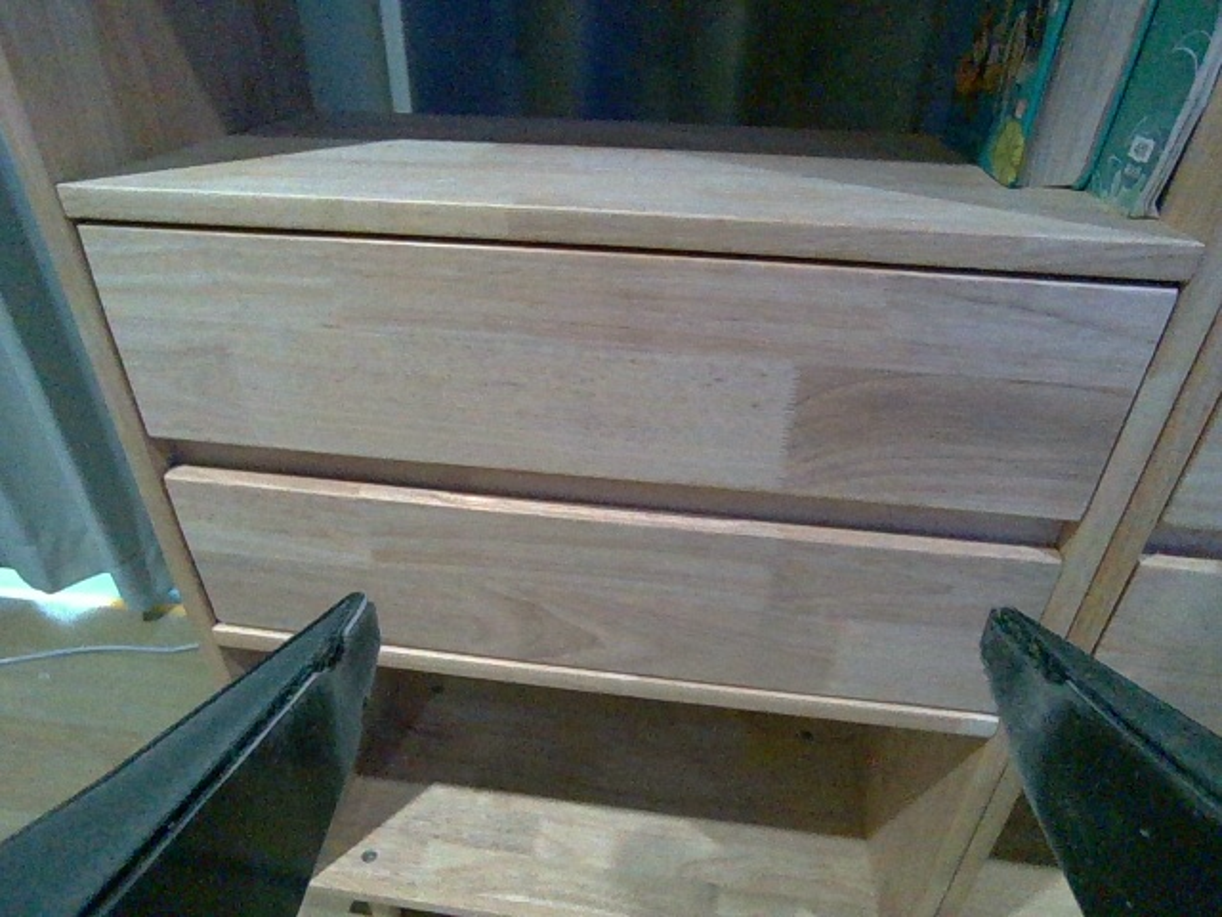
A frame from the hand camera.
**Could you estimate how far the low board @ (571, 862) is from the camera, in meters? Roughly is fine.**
0.73 m

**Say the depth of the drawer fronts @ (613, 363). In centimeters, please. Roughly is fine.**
40 cm

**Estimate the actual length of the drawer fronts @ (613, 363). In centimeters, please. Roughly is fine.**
55 cm

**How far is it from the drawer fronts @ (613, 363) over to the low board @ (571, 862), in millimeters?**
548 mm

